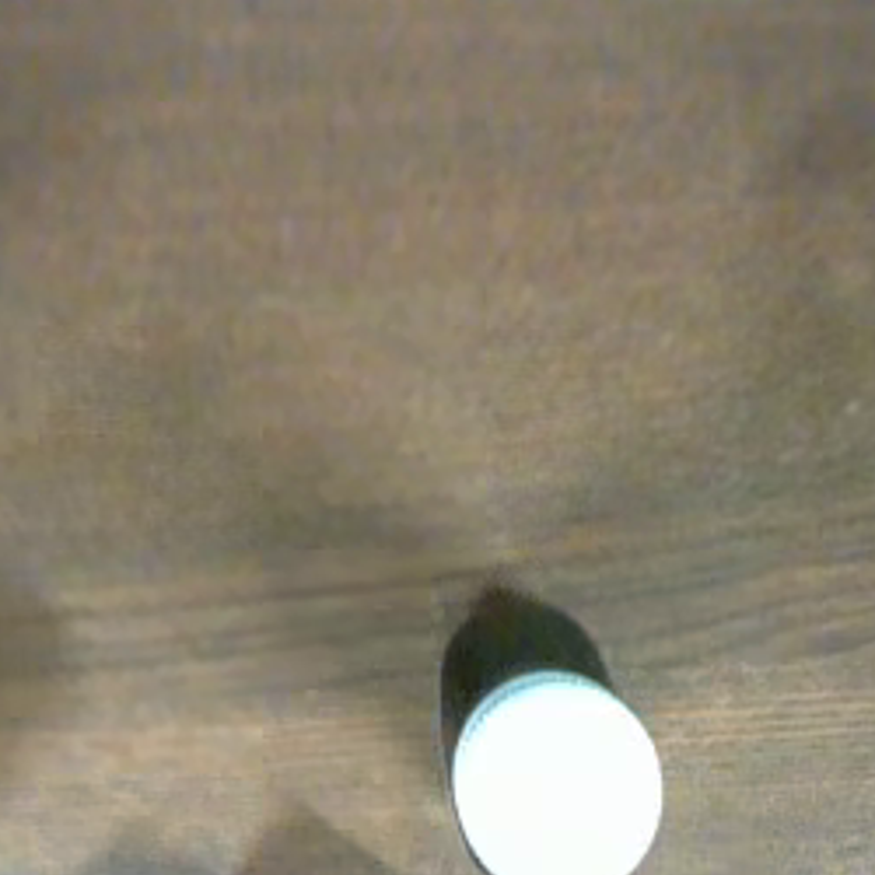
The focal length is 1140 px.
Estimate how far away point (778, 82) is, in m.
0.32
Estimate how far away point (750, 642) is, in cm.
27.7
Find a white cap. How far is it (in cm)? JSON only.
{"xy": [551, 771], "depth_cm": 16.4}
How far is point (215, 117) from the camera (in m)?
0.31
